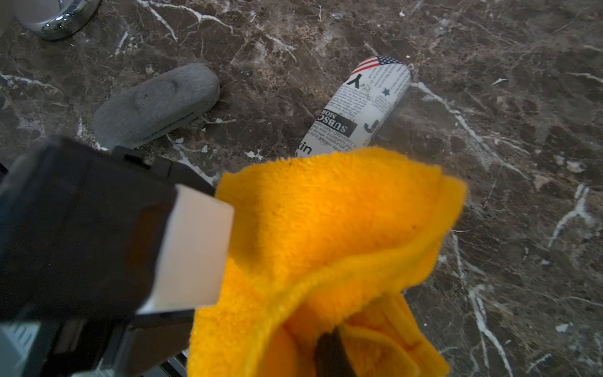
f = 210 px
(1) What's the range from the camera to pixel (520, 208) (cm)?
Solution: Its depth is about 21.6 cm.
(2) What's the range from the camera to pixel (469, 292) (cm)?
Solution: Its depth is about 21.0 cm.
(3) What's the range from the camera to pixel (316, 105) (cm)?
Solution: Its depth is about 26.3 cm.
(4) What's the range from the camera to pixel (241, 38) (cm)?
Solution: Its depth is about 29.3 cm.
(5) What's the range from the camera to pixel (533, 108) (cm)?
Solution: Its depth is about 22.9 cm.
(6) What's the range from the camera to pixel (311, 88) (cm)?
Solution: Its depth is about 26.7 cm.
